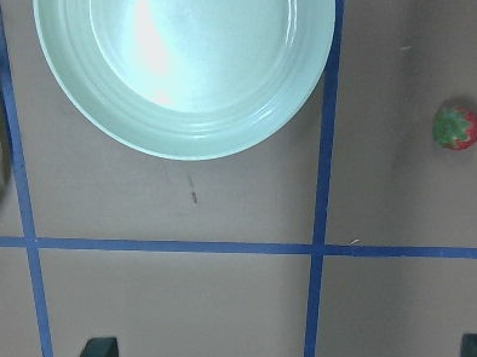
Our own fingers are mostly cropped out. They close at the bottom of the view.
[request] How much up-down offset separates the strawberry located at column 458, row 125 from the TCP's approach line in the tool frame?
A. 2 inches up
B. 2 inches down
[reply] A
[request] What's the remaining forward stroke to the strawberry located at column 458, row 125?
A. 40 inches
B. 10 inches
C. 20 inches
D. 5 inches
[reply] B
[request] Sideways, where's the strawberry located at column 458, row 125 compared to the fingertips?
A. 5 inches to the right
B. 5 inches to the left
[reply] A
